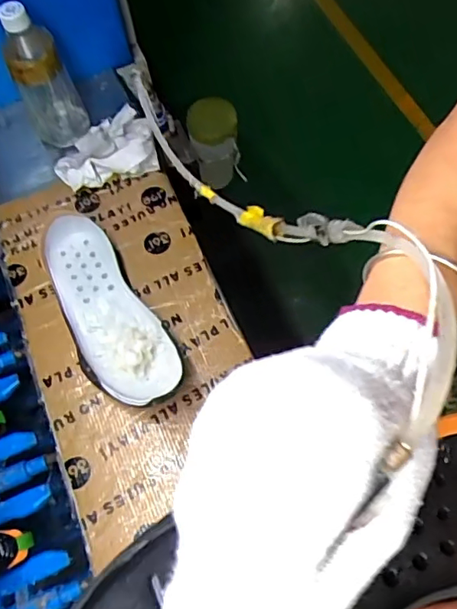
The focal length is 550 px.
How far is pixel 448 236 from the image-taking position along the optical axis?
0.28 metres

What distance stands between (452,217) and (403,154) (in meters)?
1.86

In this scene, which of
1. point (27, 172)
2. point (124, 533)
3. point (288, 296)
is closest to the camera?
point (124, 533)

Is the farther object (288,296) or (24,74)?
(288,296)

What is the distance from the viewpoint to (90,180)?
28.38 inches

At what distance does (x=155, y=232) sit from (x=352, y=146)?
59.27 inches

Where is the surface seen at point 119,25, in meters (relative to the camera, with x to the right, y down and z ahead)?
(-0.169, -0.434, 0.872)

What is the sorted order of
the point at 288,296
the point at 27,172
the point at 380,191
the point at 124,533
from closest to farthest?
the point at 124,533 < the point at 27,172 < the point at 288,296 < the point at 380,191

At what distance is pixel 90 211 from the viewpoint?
73.2 centimetres

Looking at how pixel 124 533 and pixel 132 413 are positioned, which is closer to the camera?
pixel 124 533

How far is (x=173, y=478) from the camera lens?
0.56 meters

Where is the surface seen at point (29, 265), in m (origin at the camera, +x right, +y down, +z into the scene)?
(-0.249, -0.048, 0.693)

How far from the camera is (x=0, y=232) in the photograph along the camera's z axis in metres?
0.73

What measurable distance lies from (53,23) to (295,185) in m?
1.18

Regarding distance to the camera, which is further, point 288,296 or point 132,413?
point 288,296

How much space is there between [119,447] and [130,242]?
0.26m

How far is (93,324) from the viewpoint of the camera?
632 millimetres

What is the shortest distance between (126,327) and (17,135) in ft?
1.29

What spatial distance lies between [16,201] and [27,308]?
0.16m

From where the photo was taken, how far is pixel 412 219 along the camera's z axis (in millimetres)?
300

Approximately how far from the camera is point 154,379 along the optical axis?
583 millimetres

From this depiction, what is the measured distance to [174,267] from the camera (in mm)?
681

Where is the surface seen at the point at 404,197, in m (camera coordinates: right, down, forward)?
(0.101, -0.061, 0.313)
